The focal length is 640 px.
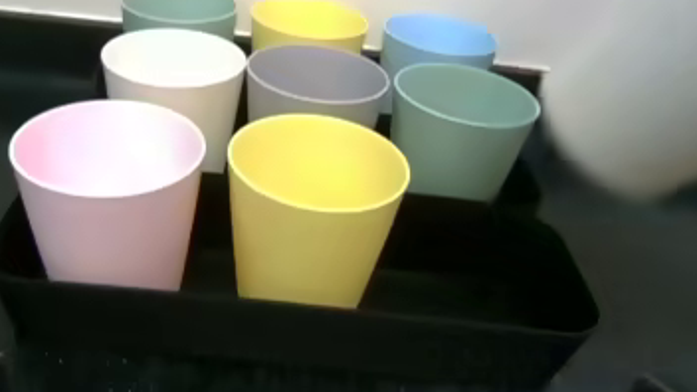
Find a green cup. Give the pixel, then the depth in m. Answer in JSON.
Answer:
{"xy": [464, 127], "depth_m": 0.334}

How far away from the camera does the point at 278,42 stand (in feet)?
1.342

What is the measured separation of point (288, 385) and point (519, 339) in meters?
0.100

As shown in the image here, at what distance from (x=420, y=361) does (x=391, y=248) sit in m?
0.080

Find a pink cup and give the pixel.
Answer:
[109, 191]

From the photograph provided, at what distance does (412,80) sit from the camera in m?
0.392

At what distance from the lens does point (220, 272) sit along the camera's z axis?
0.330m

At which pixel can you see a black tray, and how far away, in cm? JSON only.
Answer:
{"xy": [298, 337], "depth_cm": 27.3}

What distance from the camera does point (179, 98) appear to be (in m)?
0.316

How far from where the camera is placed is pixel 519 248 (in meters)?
0.348

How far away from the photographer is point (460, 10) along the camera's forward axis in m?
0.494

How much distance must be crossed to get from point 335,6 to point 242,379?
29.3 centimetres

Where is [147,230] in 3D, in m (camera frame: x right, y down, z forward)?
(-0.079, 0.014, 0.246)

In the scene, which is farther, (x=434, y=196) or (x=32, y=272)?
(x=434, y=196)

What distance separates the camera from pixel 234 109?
0.353m

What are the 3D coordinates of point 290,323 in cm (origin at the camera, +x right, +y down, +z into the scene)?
(-2.5, 5.3, 26.7)

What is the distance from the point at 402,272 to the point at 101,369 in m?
0.165

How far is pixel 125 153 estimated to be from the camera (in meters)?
0.284

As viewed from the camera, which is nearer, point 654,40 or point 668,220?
point 654,40

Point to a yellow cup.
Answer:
[317,208]

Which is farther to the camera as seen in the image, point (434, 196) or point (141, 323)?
point (434, 196)
